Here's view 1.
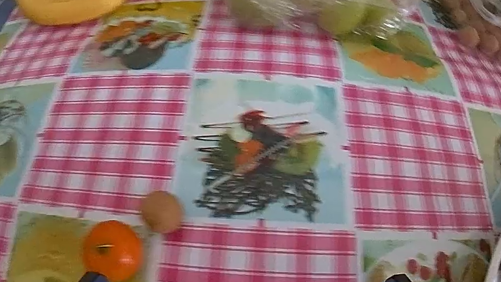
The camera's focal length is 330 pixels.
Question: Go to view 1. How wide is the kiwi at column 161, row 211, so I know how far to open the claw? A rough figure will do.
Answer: about 26 millimeters

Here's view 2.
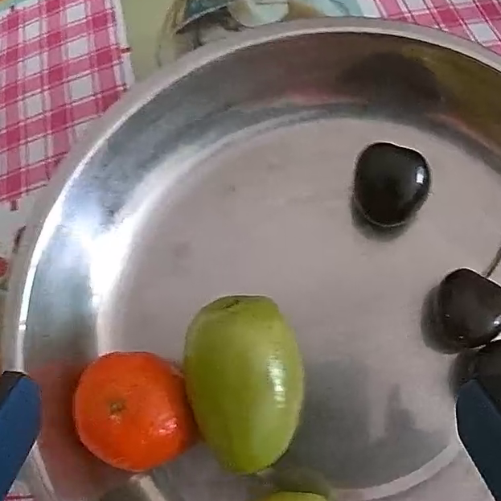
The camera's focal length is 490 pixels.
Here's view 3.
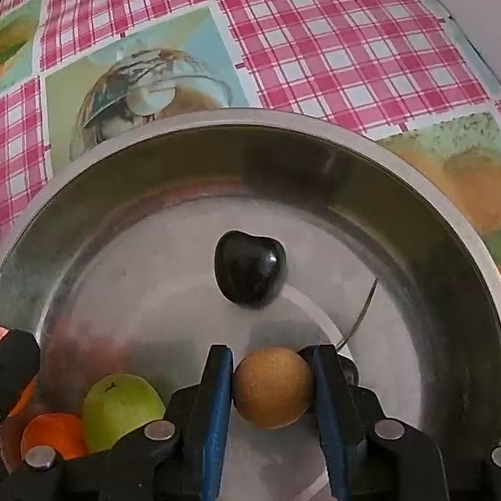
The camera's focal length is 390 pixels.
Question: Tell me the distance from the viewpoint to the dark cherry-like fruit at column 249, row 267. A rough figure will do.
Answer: about 148 millimeters

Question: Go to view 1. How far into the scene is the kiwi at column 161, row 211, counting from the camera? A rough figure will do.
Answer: about 188 millimeters

